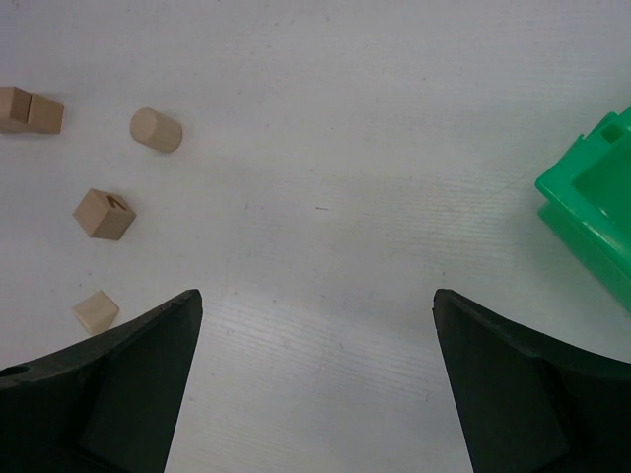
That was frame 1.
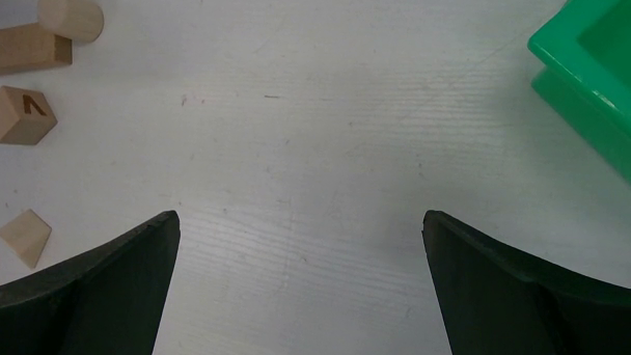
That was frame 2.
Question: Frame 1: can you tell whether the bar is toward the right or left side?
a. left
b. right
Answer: a

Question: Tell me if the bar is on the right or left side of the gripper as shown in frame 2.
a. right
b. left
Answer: b

